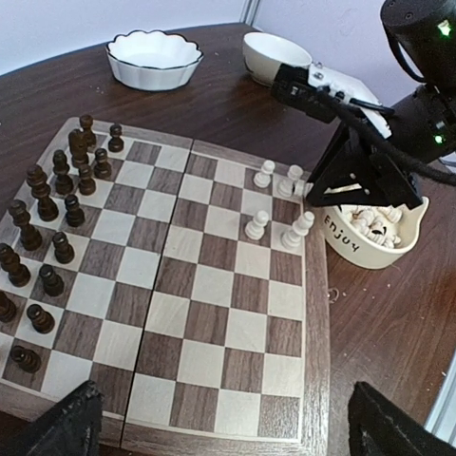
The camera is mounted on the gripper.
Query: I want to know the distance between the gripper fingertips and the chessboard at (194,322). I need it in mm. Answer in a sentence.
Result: Measured from the fingertips, the chessboard is 131 mm away.
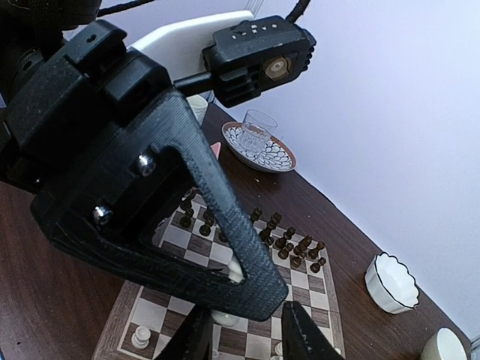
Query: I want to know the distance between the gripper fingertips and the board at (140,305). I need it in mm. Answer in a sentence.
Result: Measured from the fingertips, the board is 182 mm away.
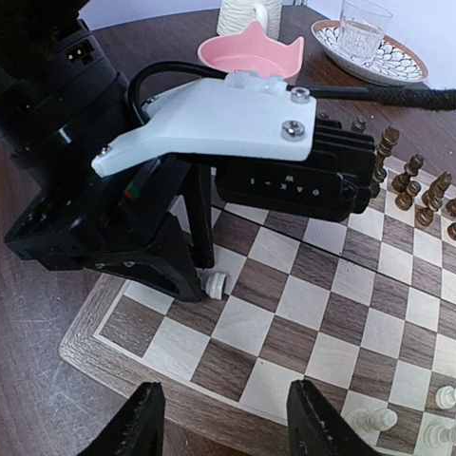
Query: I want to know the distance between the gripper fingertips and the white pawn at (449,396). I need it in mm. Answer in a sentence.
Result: Measured from the fingertips, the white pawn at (449,396) is 170 mm away.
